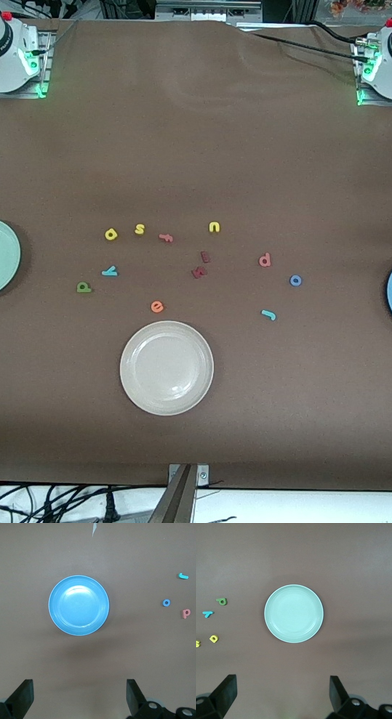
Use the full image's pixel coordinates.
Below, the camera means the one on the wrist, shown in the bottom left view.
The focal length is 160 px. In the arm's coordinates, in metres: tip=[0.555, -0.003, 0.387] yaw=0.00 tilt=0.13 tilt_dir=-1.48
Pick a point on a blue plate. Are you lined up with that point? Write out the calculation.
Blue plate: pixel (79, 605)
Going straight down, the gripper lands at: (85, 616)
Error right in the image: about -0.022 m
Error up in the image: about 0.036 m
Image right, in the arm's axes = (cos(yaw), sin(yaw)) = (cos(0.00), sin(0.00)) = (1.000, 0.000)
Image up, in the arm's axes = (-sin(yaw), cos(yaw)) = (0.000, 1.000)
Move = error right * image right + error up * image up = -0.022 * (1.000, 0.000) + 0.036 * (0.000, 1.000) = (-0.022, 0.036) m
New position = tip + move = (0.555, -0.003) + (-0.022, 0.036) = (0.533, 0.033) m
Distance to move = sqrt((-0.022)^2 + 0.036^2) = 0.042 m
Lined up (within 0.02 m)? 0.042 >= 0.02, so no
